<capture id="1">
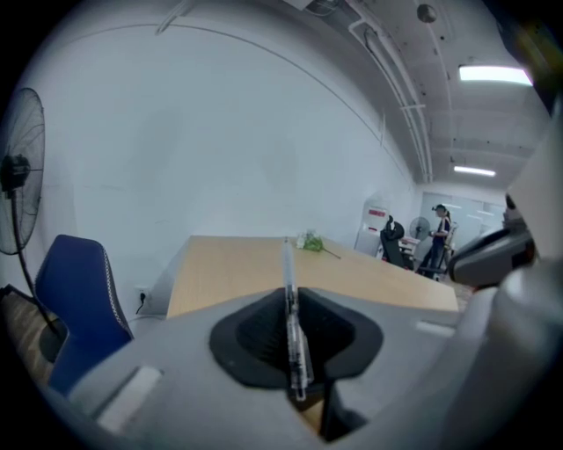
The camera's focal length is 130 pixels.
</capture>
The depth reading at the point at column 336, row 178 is 113.9cm.
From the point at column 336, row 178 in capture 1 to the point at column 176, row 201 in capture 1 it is 120.4cm.
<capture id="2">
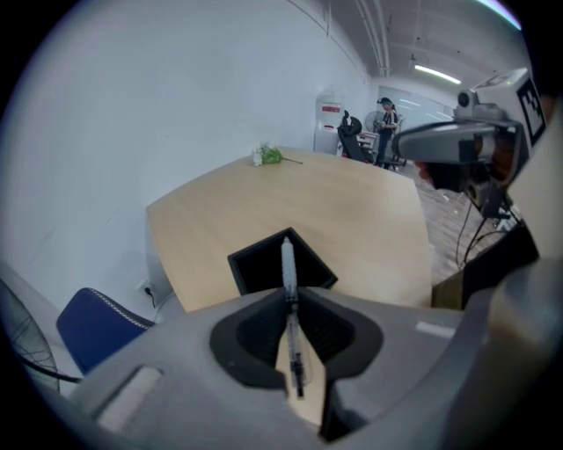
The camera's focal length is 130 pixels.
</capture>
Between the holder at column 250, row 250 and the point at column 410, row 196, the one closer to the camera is the holder at column 250, row 250.
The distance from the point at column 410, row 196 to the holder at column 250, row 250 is 67.5cm.
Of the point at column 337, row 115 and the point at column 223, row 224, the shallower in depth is the point at column 223, row 224.
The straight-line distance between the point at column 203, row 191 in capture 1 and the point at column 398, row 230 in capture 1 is 155.9cm.
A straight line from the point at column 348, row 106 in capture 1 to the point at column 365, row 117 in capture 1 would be 38.2cm long.
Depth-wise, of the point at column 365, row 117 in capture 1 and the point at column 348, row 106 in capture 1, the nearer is the point at column 348, row 106 in capture 1.
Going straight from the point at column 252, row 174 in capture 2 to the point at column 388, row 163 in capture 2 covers 149.7cm.
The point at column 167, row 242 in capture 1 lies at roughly 56.2cm from the camera.
